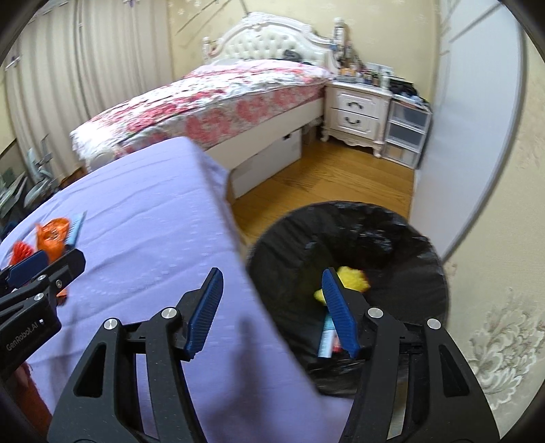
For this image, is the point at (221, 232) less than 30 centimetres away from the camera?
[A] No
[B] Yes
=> B
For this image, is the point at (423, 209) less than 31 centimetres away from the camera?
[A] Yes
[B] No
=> B
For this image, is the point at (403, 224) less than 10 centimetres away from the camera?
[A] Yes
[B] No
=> B
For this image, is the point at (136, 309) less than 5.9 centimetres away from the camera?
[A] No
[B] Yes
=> A
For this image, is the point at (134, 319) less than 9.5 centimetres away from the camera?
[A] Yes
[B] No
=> B
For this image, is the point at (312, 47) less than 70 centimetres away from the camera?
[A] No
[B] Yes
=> A
